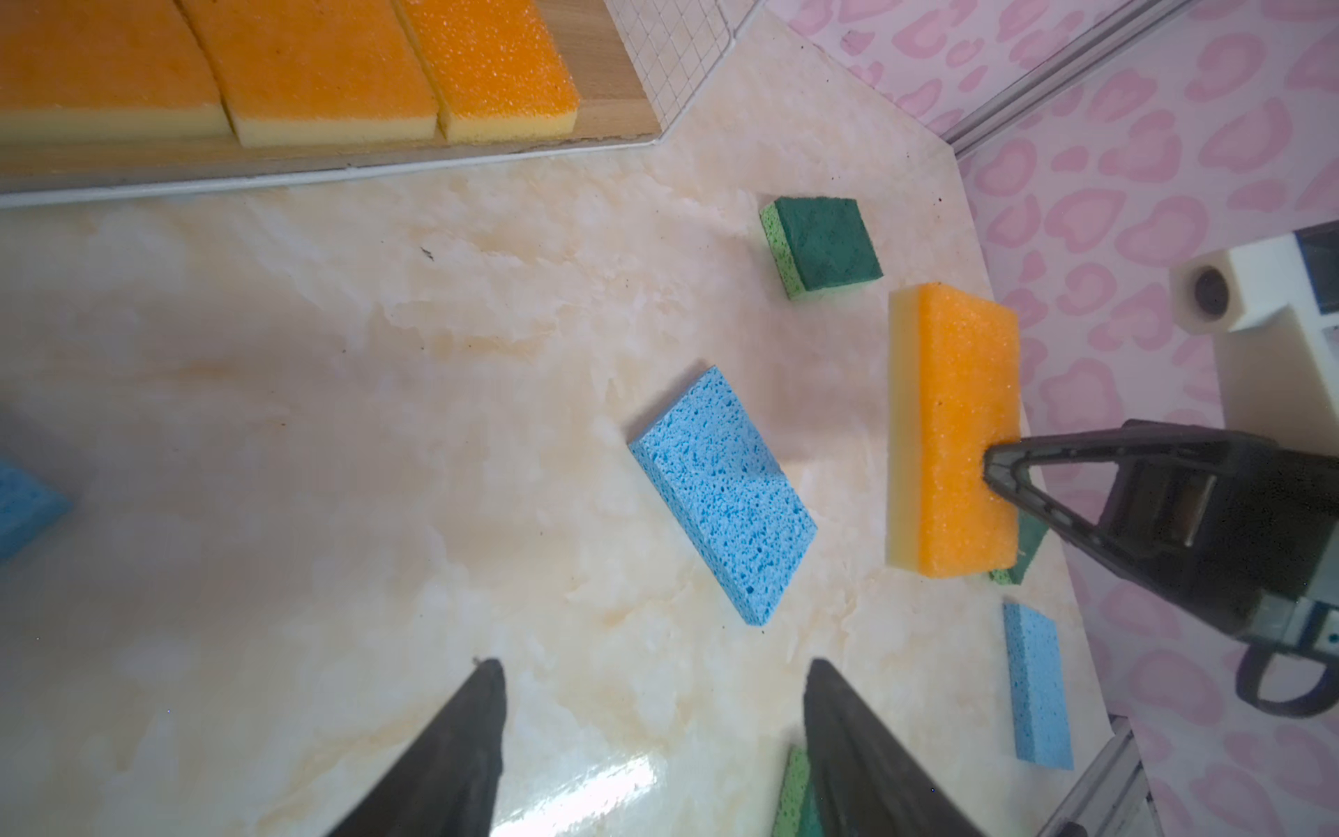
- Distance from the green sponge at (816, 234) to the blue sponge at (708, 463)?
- Approx. 215 millimetres.
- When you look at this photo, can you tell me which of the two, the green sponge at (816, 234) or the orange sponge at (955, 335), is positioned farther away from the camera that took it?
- The green sponge.
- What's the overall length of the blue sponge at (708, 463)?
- Approx. 118 millimetres.
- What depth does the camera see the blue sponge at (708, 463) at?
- Approx. 259 millimetres.
